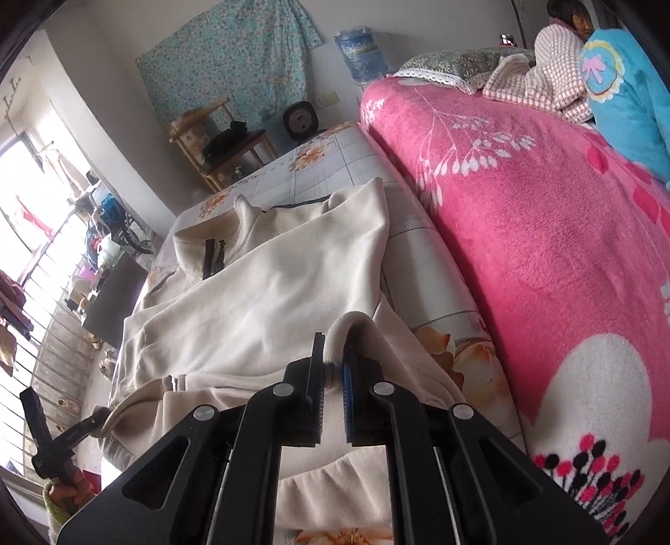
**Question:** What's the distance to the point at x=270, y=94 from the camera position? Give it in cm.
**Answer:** approx. 147.8 cm

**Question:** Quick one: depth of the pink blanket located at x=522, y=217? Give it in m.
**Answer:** approx. 0.165 m

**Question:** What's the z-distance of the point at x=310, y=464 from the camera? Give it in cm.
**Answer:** approx. 13.5 cm

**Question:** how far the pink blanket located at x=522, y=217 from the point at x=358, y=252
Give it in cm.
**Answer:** approx. 15.3 cm

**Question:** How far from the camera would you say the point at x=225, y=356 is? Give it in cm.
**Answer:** approx. 23.3 cm

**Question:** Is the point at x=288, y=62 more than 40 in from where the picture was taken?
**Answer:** yep

